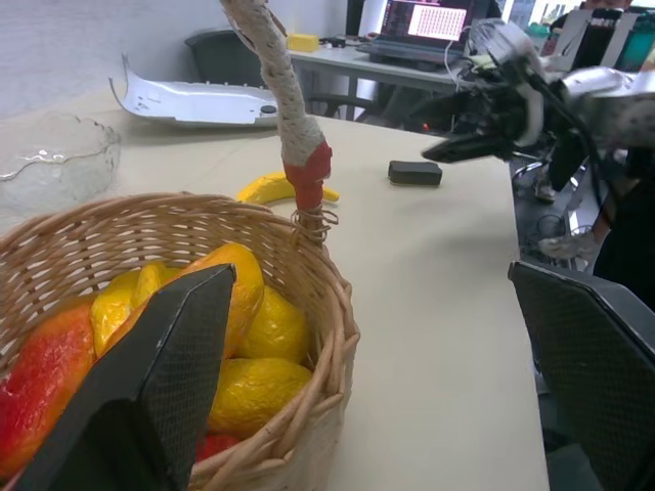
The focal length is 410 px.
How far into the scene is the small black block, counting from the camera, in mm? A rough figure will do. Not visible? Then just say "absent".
519 mm

